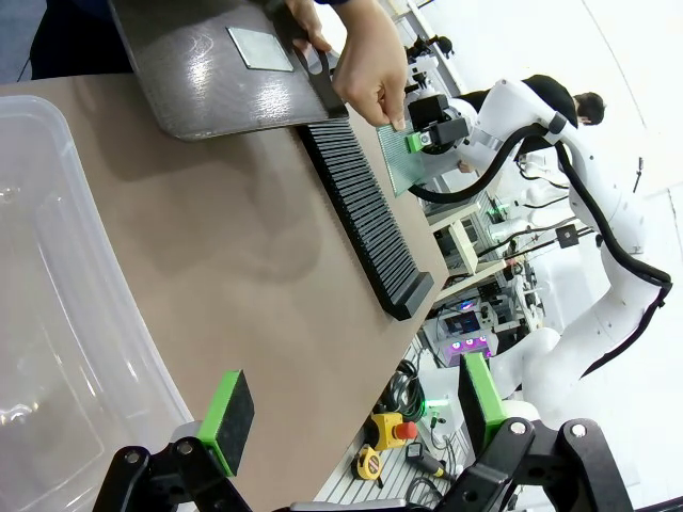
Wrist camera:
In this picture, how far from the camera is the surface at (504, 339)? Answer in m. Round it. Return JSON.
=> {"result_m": 2.40}
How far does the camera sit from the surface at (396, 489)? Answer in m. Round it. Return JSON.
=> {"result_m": 0.80}
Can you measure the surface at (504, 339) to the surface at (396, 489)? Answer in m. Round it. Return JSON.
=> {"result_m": 1.87}
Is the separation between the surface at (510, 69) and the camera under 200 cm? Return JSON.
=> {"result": false}
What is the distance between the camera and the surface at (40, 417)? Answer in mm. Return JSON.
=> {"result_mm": 228}
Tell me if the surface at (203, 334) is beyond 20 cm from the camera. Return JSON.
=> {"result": true}
